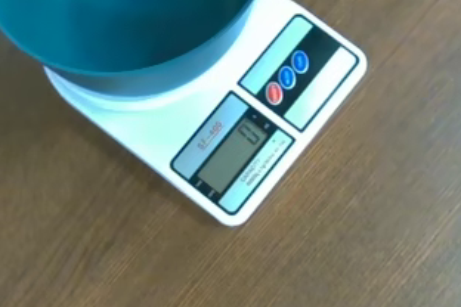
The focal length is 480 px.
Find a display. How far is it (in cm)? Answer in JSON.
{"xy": [237, 149], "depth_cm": 32.1}
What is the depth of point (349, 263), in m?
0.31
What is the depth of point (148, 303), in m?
0.32
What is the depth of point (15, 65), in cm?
37.6
